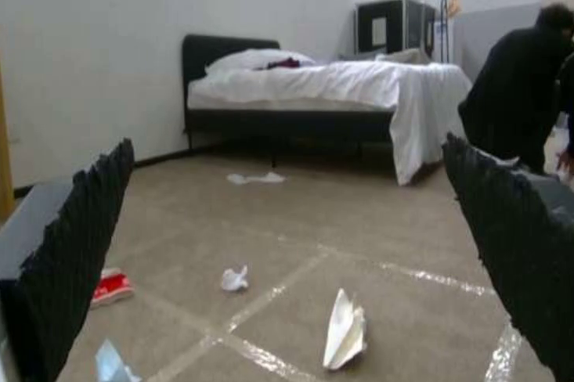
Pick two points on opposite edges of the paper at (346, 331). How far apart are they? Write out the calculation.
True size ~ 9.3 cm
Edges: (327, 328), (365, 334)
Apparent size = sqrt((365 - 327)**2 + (334 - 328)**2) = 38 px
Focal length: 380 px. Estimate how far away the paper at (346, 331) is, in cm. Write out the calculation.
Distance = focal length * true size / apparent size = 380 * 9.3 / 38 = 93.0 cm
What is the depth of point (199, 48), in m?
3.54
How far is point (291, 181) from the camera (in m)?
2.48
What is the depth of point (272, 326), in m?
1.03
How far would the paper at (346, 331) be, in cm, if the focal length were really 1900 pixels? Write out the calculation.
Distance = focal length * true size / apparent size = 1900 * 9.3 / 38 = 465.0 cm
